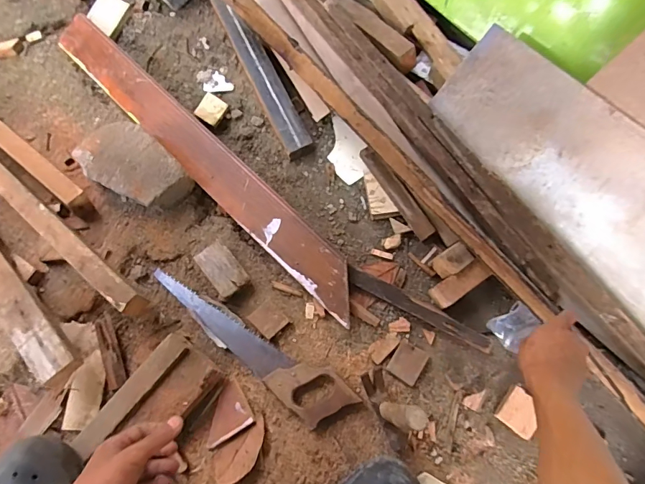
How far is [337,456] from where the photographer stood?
67.2cm

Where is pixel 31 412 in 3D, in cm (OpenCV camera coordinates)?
(-50.1, 29.4, 70.5)

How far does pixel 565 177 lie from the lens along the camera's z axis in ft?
2.249

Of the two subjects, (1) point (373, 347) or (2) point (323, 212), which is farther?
(2) point (323, 212)

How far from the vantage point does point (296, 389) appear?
68.5cm

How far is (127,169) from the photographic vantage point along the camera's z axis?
76.0 cm

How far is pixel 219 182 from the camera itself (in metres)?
0.796

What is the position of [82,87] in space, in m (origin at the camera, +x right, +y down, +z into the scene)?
(-0.527, -0.338, 0.906)

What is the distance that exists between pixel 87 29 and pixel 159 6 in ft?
0.566

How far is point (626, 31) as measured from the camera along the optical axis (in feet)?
2.166

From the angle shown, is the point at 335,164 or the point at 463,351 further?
the point at 335,164

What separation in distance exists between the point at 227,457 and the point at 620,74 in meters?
0.850

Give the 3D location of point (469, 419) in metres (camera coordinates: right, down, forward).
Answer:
(0.245, 0.297, 0.688)

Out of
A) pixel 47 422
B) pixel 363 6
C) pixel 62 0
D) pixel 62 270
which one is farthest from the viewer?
pixel 62 0

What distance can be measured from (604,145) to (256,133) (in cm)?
62.6

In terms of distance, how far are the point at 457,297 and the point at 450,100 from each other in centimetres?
35.5

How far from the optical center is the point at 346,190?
815mm

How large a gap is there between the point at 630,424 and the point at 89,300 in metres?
0.951

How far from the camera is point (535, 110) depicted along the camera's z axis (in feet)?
2.278

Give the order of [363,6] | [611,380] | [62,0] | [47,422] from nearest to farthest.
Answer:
[611,380] < [47,422] < [363,6] < [62,0]

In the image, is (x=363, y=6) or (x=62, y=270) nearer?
(x=62, y=270)

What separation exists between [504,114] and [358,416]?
0.572 meters

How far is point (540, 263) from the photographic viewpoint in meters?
0.711
